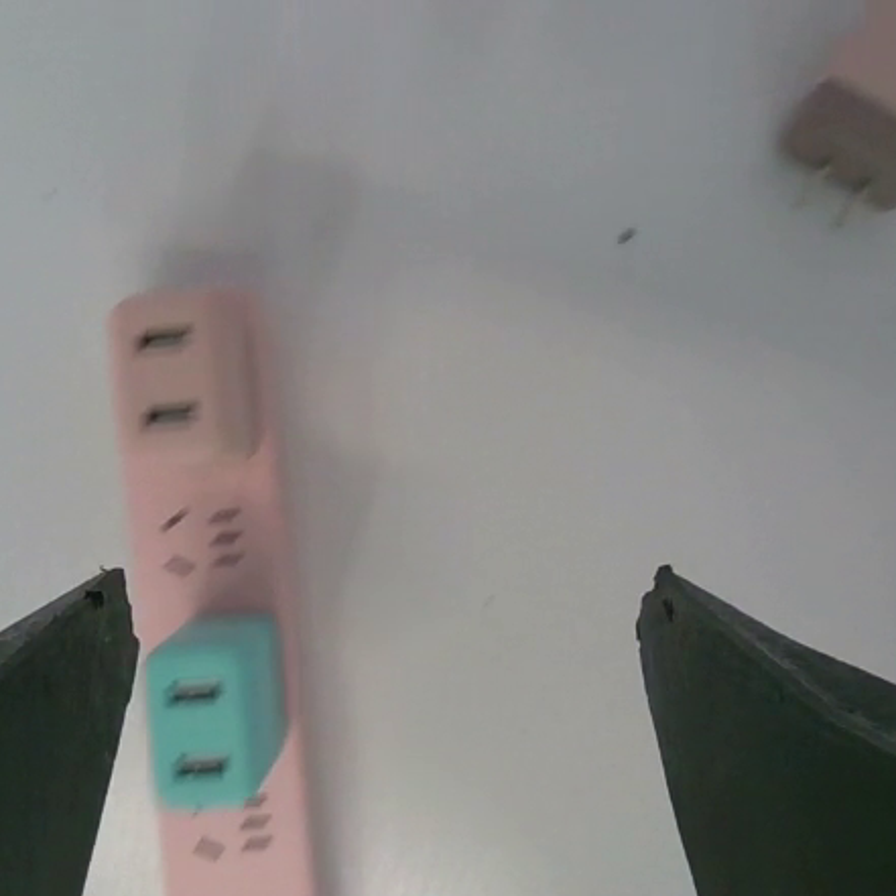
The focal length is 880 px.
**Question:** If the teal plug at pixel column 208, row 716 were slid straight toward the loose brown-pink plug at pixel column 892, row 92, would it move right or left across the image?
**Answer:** right

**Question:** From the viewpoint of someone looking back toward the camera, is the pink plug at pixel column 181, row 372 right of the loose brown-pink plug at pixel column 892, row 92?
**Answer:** yes

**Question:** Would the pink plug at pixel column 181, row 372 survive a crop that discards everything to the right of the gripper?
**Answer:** yes

